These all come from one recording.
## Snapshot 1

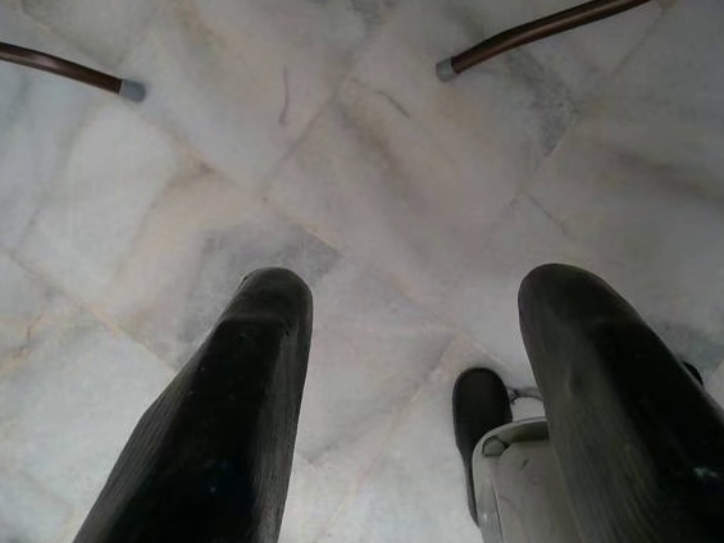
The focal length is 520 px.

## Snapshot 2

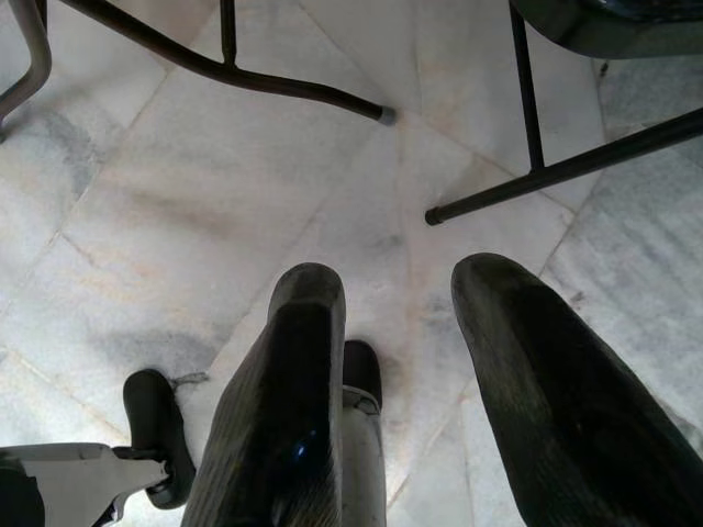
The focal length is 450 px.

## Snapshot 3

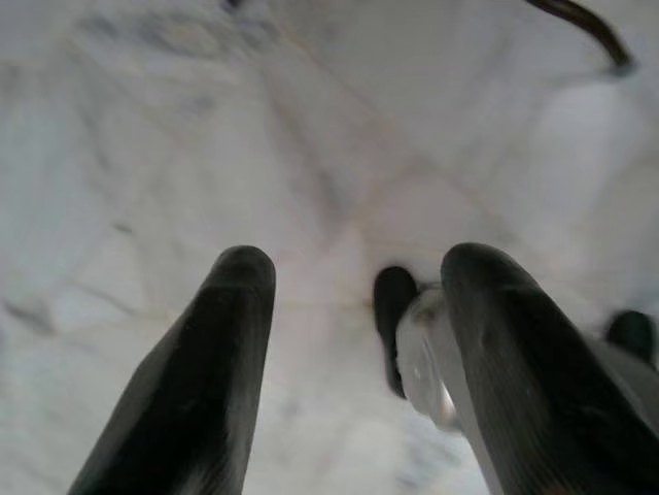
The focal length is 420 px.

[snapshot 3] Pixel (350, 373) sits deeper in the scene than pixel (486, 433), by 57.7cm.
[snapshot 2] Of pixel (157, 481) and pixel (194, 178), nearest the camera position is pixel (157, 481).
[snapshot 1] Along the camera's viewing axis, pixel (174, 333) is 69.7cm out.
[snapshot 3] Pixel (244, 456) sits 7.0cm from the camera.
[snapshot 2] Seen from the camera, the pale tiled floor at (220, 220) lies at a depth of 66.2cm.
